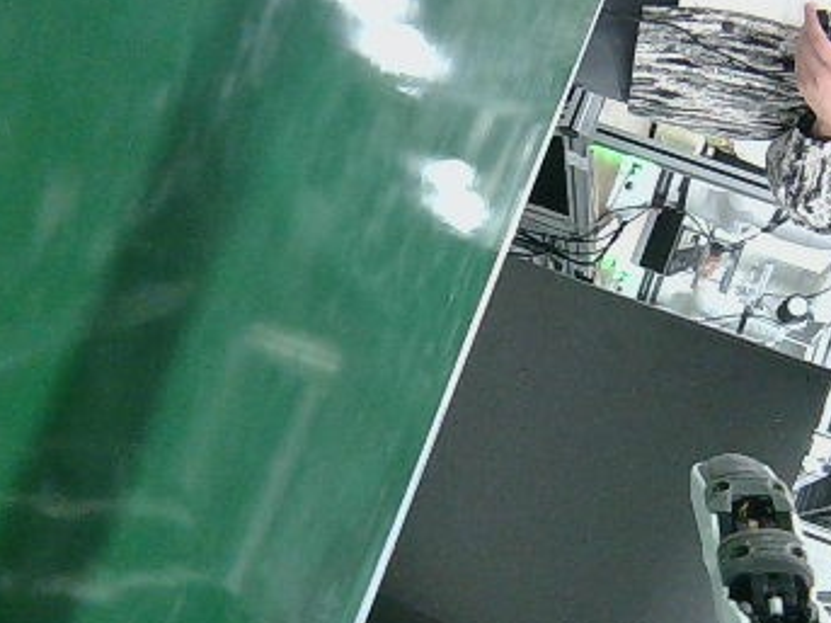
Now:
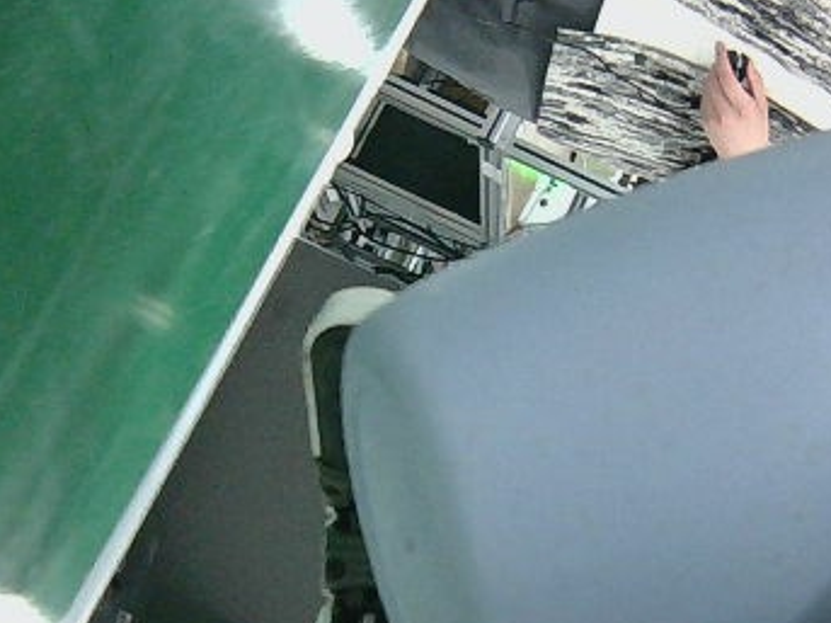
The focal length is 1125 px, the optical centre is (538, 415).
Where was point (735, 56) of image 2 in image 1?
[825, 16]
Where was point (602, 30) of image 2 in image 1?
[687, 2]
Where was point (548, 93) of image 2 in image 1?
[638, 72]
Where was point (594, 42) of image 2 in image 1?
[680, 15]
